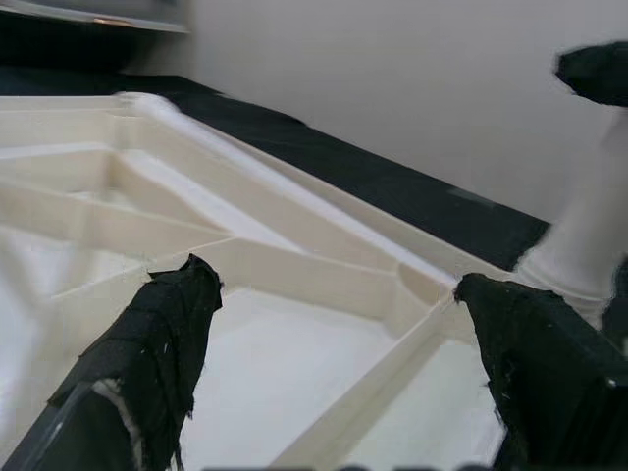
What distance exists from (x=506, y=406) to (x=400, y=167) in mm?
539

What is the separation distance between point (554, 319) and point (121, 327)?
7.5 cm

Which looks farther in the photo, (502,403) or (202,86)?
(202,86)

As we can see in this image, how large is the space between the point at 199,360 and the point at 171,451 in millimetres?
20

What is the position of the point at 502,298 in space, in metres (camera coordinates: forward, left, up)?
(0.085, -0.038, -0.014)

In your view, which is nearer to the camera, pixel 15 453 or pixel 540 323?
pixel 15 453

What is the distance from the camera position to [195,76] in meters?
0.807

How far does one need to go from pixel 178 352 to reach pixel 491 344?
6.5 centimetres

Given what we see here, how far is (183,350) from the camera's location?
0.258 feet

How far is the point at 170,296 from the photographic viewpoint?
7.7 cm

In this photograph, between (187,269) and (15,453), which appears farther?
(187,269)

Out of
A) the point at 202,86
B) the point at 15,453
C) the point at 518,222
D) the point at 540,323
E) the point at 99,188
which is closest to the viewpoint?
the point at 15,453

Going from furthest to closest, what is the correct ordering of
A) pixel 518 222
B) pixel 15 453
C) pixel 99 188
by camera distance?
pixel 518 222
pixel 99 188
pixel 15 453

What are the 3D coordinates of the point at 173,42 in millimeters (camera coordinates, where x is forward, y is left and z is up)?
(804, 299, 386)

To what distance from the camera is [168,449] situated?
0.232 ft

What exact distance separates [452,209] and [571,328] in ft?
1.449

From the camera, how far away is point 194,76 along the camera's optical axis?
0.808 m

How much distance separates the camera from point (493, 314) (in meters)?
0.088

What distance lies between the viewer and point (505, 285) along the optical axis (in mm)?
87

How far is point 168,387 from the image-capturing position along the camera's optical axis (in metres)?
0.071

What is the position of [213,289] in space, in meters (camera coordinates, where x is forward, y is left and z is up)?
(0.102, 0.028, -0.014)

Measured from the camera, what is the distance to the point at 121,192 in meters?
0.309
